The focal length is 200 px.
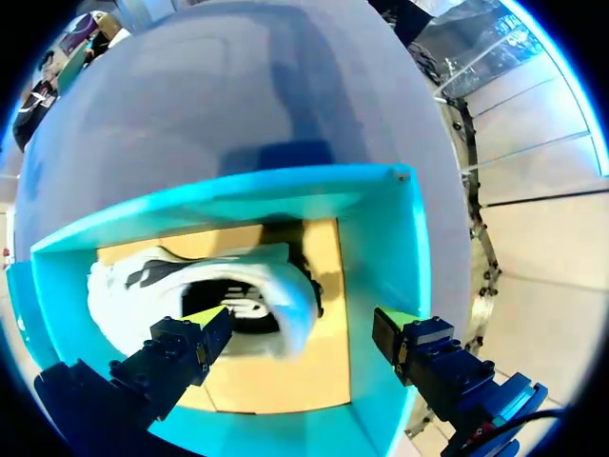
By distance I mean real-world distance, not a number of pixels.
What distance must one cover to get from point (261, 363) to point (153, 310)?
6.27 inches

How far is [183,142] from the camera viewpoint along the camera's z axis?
0.680ft

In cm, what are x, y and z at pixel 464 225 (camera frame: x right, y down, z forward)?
(26.6, -1.3, 25.2)

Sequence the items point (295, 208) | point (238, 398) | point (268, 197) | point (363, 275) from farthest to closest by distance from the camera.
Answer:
1. point (238, 398)
2. point (363, 275)
3. point (295, 208)
4. point (268, 197)

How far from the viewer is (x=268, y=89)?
0.219 meters

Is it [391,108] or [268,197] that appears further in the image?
[391,108]

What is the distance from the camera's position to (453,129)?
1.122 meters

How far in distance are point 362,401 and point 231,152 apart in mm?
348

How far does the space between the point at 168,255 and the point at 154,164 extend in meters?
0.127

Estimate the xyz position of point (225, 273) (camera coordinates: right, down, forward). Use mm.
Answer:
(-51, 27, 125)

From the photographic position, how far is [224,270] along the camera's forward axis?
0.410 feet

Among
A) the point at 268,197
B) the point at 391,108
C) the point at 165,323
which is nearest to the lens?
the point at 165,323

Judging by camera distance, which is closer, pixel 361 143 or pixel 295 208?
pixel 295 208

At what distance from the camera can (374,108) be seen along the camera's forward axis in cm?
23.5

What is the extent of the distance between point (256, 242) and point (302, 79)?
0.232 meters

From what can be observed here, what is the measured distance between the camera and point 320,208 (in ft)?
0.488

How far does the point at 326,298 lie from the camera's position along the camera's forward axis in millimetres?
220

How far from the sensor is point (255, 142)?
217 millimetres

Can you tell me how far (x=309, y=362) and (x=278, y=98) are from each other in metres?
0.342

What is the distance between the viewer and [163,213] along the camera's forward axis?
87mm

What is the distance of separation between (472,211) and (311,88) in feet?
5.178

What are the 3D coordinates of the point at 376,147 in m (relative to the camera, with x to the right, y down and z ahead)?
(0.096, -0.112, 0.234)

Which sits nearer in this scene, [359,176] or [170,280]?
[359,176]
